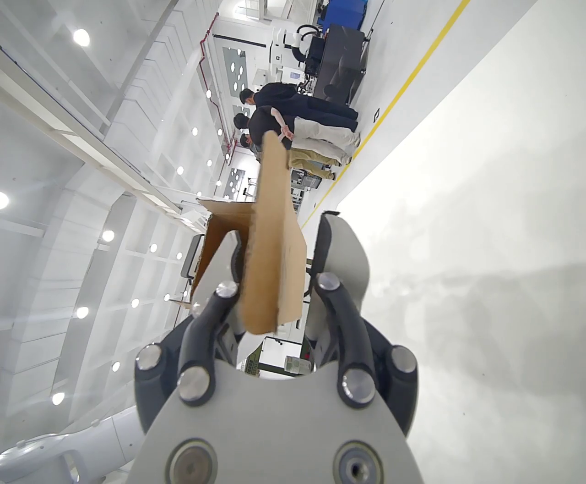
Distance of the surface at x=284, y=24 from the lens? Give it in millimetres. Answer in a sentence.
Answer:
In camera coordinates, the surface at x=284, y=24 has a depth of 4327 millimetres.
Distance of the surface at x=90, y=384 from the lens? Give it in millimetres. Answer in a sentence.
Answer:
In camera coordinates, the surface at x=90, y=384 has a depth of 3964 millimetres.
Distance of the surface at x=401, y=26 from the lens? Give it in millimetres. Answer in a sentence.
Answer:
In camera coordinates, the surface at x=401, y=26 has a depth of 1932 millimetres.
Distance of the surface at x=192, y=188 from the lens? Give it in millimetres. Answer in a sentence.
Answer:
In camera coordinates, the surface at x=192, y=188 has a depth of 6224 millimetres.
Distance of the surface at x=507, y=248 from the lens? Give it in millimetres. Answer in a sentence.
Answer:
In camera coordinates, the surface at x=507, y=248 has a depth of 168 millimetres.
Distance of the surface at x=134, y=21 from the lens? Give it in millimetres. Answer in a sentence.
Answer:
In camera coordinates, the surface at x=134, y=21 has a depth of 3340 millimetres.
